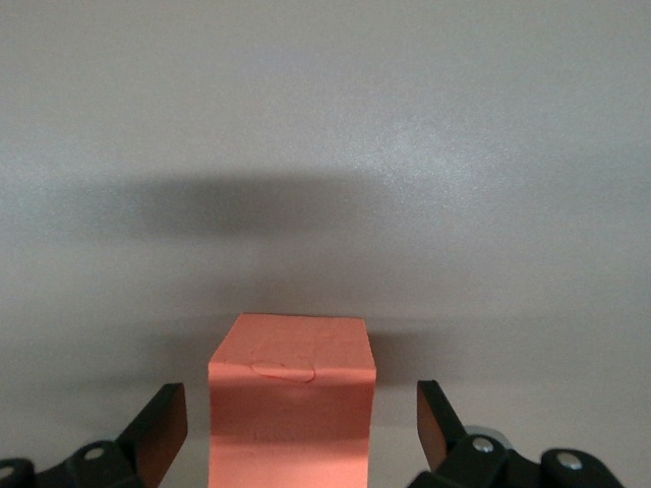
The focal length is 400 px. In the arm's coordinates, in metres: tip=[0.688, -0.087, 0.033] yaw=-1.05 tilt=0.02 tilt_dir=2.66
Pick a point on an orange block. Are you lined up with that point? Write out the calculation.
Orange block: at (292, 378)
Going straight down, the gripper lands at: (302, 388)
Error right in the image ≈ -0.001 m
Error up in the image ≈ 0.012 m
Image right, in the arm's axes = (cos(yaw), sin(yaw)) = (cos(-1.05), sin(-1.05)) = (0.498, -0.867)
Image up, in the arm's axes = (-sin(yaw), cos(yaw)) = (0.867, 0.498)
Move = error right × image right + error up × image up = -0.001 × (0.498, -0.867) + 0.012 × (0.867, 0.498) = (0.010, 0.007) m
New position = tip + move = (0.688, -0.087) + (0.010, 0.007) = (0.698, -0.080) m
Length of the move = √(0.010² + 0.007²) = 0.012 m
Lined up (within 0.02 m)? 0.012 < 0.02, so yes
